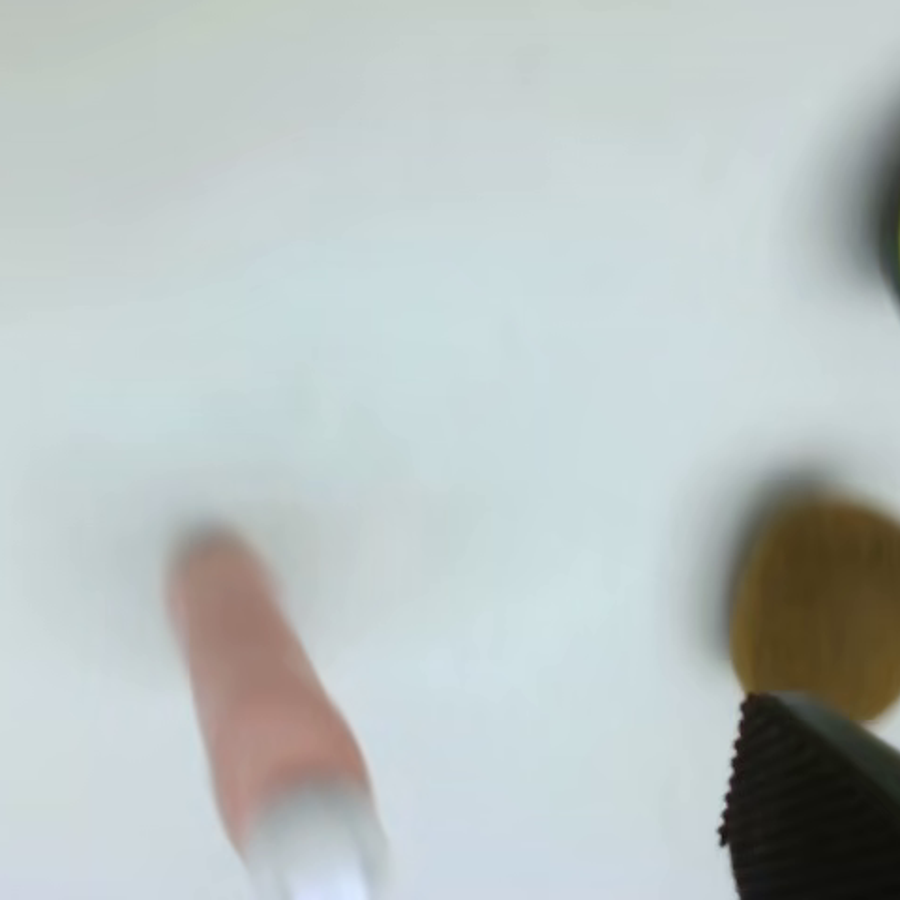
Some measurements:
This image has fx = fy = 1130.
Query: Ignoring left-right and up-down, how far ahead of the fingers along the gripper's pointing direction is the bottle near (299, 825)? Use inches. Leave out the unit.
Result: 2.4
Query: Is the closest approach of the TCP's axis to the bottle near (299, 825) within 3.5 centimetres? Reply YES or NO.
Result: NO
